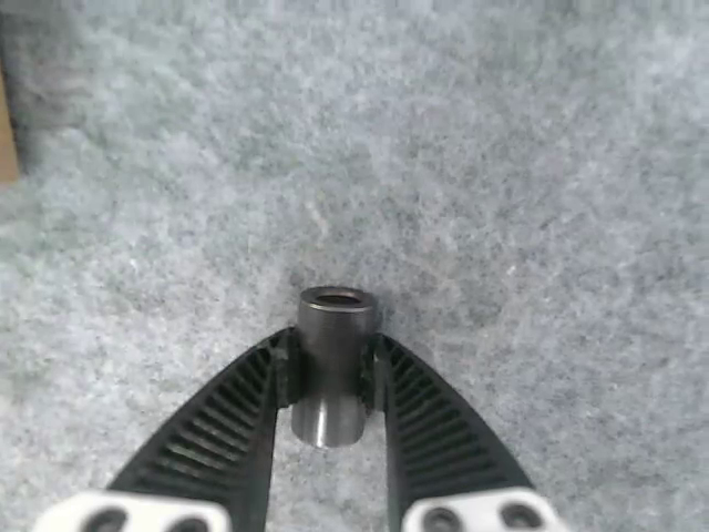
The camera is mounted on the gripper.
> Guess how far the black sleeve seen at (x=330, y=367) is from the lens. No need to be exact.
Around 11 cm
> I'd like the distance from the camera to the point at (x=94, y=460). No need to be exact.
Around 13 cm
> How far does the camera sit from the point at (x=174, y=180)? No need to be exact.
Around 12 cm
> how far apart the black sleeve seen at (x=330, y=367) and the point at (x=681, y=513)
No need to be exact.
Around 10 cm
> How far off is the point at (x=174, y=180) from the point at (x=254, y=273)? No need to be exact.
Around 3 cm
